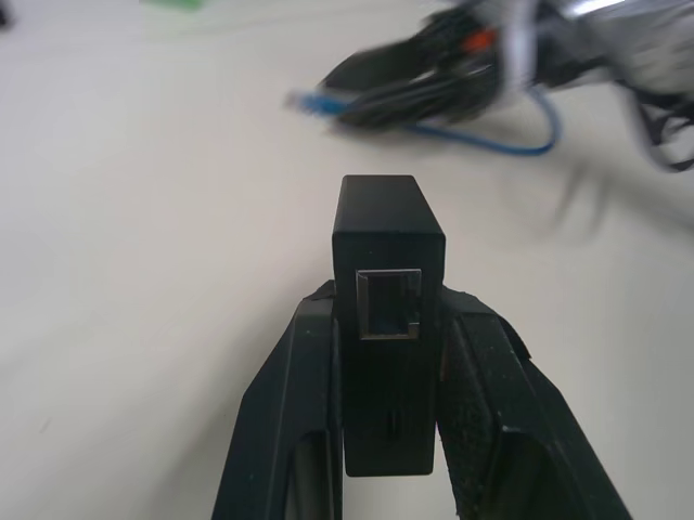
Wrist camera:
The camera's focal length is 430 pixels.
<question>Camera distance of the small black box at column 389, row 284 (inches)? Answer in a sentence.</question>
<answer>The estimated depth of the small black box at column 389, row 284 from the camera is 3.1 inches.</answer>
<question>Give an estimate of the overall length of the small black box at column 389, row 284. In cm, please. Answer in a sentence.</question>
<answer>The object referred to as the small black box at column 389, row 284 is roughly 7.1 centimetres long.</answer>
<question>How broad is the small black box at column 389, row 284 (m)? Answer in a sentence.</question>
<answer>From the image, the width of the small black box at column 389, row 284 is estimated at 0.018 metres.</answer>
